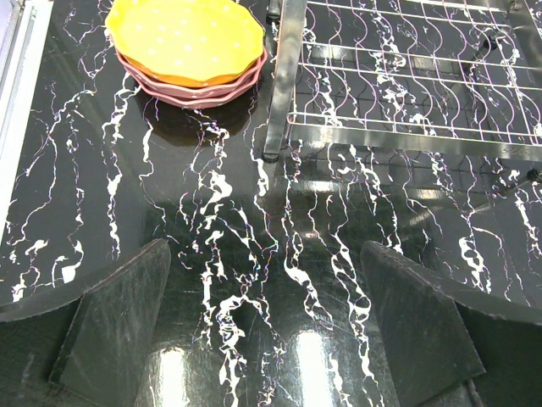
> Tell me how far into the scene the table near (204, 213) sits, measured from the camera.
About 39.0 centimeters
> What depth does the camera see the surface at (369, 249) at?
About 14.2 centimeters
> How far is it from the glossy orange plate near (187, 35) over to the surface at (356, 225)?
About 33.2 centimeters
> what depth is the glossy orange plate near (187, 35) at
About 43.4 centimeters
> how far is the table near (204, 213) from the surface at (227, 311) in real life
About 11.6 centimeters
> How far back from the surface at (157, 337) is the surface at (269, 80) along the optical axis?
About 14.8 centimeters
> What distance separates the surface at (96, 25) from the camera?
About 48.7 centimeters
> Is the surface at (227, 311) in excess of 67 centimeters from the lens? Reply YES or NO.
NO
